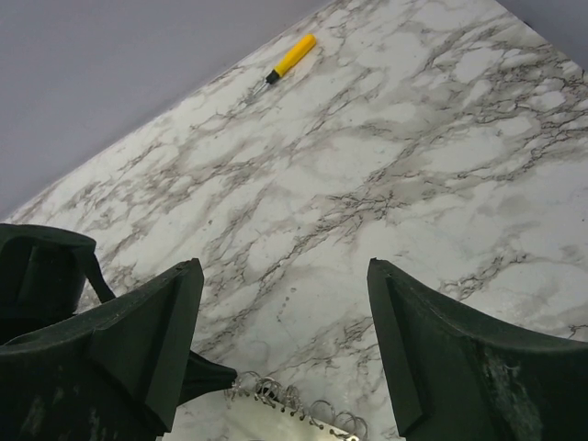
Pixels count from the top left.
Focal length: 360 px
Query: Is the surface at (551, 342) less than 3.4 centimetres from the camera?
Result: no
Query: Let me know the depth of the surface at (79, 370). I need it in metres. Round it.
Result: about 0.07 metres
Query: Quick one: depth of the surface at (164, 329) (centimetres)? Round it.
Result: about 11 centimetres
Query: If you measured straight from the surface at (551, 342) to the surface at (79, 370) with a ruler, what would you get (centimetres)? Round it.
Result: about 9 centimetres
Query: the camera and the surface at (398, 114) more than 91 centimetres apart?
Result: no
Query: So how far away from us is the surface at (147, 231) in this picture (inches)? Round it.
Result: about 21 inches
